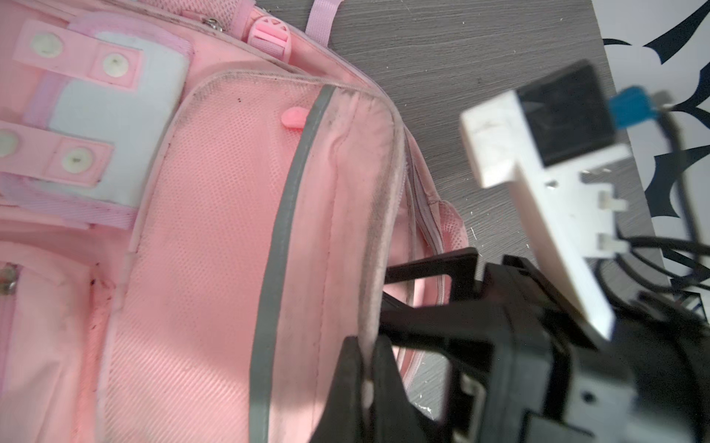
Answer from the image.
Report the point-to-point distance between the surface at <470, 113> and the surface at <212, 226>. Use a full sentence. The Euclidean distance from the surface at <470, 113> to the surface at <212, 226> measures 14.6 cm.
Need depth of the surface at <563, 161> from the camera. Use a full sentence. Along the camera's viewing axis, the surface at <563, 161> is 9.1 cm out.
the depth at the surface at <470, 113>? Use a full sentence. In camera coordinates, the surface at <470, 113> has a depth of 9.6 cm.
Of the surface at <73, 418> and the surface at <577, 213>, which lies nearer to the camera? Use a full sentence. The surface at <73, 418> and the surface at <577, 213> differ in depth, and the closer of them is the surface at <577, 213>.
